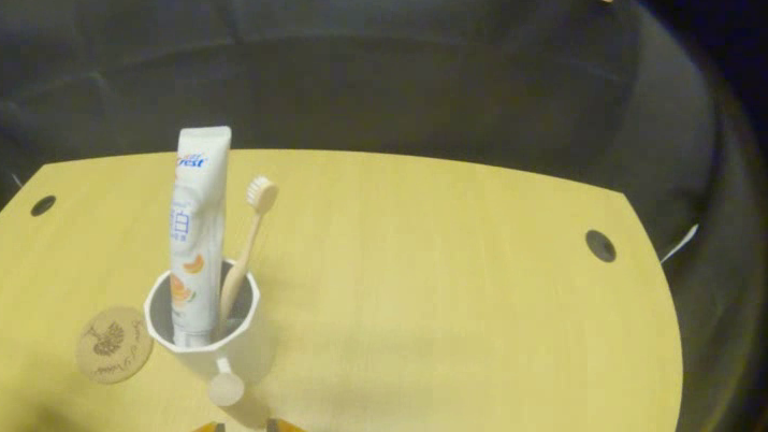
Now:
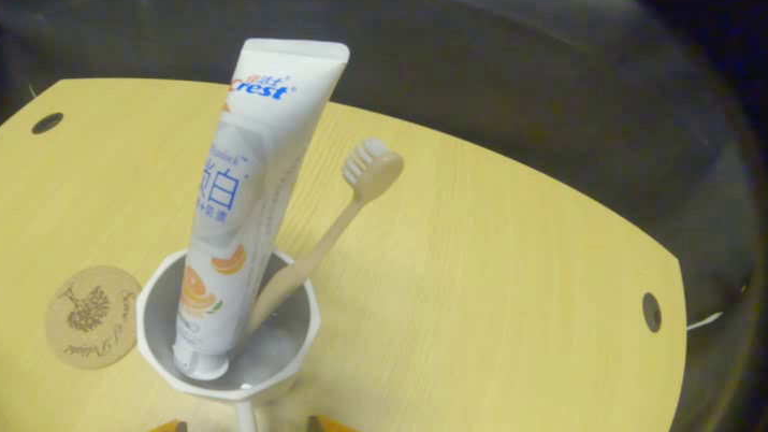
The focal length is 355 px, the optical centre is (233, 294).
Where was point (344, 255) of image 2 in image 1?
[295, 264]
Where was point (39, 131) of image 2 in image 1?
[37, 213]
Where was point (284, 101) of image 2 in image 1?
[203, 167]
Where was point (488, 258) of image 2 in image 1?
[413, 240]
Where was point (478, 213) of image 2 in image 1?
[400, 208]
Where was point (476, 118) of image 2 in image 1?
[389, 132]
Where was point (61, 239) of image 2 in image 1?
[78, 293]
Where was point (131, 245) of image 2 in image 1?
[134, 288]
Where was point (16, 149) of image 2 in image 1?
[21, 231]
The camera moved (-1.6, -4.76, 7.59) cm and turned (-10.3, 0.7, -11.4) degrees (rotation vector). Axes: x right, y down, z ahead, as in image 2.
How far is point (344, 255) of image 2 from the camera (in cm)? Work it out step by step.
Match in image 1: (295, 264)
Lens distortion: small
Without the rotation = (295, 264) rotated by (10.3, -0.7, 11.4) degrees = (304, 212)
Disparity in y = 212 - 255 = -43 px
Pixels from centre = 212 - 294 = -82 px
Depth = (focal length * move down - pixels from centre * move ahead) / disparity = (355 * (-4.76) - (-82) * 7.59) / (-43) = (-1689.8 - (-622.38)) / (-43) = -1067.42 / (-43) = 24.8 cm
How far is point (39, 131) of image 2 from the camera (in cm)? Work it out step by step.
Match in image 1: (37, 213)
Lens distortion: too large to triangulate
Estimated depth ~ 43.3 cm
